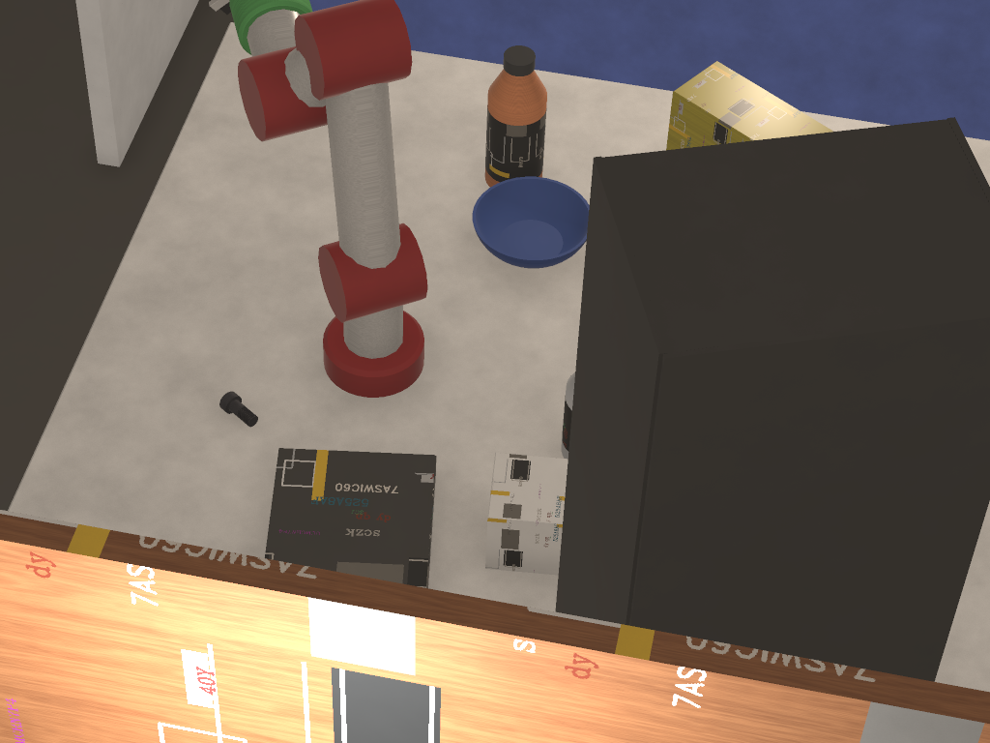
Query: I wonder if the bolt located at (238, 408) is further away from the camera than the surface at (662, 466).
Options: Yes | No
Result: Yes
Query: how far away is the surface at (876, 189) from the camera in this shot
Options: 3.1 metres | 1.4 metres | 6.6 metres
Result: 1.4 metres
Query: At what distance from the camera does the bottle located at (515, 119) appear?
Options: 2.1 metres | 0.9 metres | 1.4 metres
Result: 2.1 metres
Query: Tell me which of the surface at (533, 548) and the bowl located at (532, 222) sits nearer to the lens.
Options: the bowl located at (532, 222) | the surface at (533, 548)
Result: the surface at (533, 548)
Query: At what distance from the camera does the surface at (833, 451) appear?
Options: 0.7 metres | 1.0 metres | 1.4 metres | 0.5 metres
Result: 1.4 metres
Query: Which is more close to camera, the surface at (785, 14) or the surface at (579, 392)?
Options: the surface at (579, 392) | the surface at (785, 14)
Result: the surface at (579, 392)
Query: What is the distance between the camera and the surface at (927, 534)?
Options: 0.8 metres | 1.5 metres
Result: 1.5 metres
